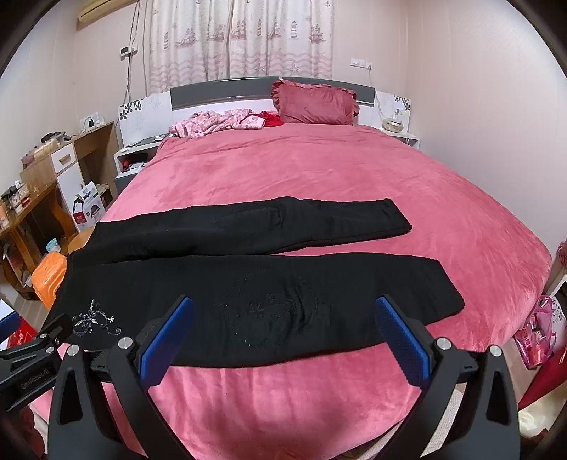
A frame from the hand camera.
Tell me how far into the scene pixel x=118, y=256 sits, measured from the camera. Reply in plain English.
=> Depth: 31.1 cm.
Please tell me whether pixel x=265, y=299 or pixel x=335, y=69 is farther from the camera. Reply in plain English.
=> Pixel x=335, y=69, I'd say.
Tell me the distance from the viewpoint to pixel x=166, y=401. Reply in plain English.
=> Looks like 16.7 cm.
Let me know whether pixel x=279, y=419 is farther from the camera than 11 cm. True or false?
=> True
Depth of pixel x=351, y=62 from the viewer? Reply in plain English.
=> Around 145.1 cm.
Straight-line distance, pixel x=265, y=299 to pixel x=118, y=256? Reply in plain English.
=> approx 28.3 cm
Compute the norm of the vector from pixel x=351, y=62 to pixel x=166, y=401. Reply in plain English.
=> That's roughly 233.5 cm.
how far is pixel x=279, y=419 from pixel x=335, y=69 in real life
Reply in plain English.
=> It's about 216.0 cm.
